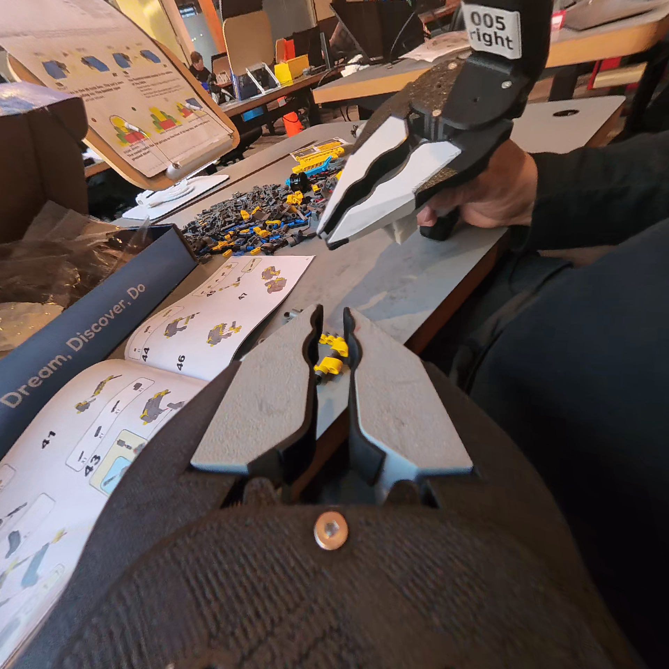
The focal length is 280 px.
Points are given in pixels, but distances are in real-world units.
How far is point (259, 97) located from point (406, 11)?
1.079 m

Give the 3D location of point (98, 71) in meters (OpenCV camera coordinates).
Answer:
(-0.398, -0.442, 0.472)

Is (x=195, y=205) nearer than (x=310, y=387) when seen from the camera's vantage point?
No

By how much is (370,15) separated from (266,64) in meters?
1.267

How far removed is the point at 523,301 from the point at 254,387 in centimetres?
24.5

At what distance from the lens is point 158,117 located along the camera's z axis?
52.8cm

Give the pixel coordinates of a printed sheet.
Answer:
(127, 90)

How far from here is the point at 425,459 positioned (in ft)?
0.215

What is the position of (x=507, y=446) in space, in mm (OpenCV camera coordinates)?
(42, 27, 68)

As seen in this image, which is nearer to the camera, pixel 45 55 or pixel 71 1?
pixel 45 55

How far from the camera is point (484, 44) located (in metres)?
0.182

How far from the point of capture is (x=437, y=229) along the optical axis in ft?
0.903

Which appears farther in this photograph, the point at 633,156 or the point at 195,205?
the point at 195,205

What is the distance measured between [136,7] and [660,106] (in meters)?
7.214

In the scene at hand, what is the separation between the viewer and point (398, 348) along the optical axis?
0.330 feet

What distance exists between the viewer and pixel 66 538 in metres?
0.157

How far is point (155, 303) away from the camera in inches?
12.81

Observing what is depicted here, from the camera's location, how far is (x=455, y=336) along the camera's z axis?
249 mm
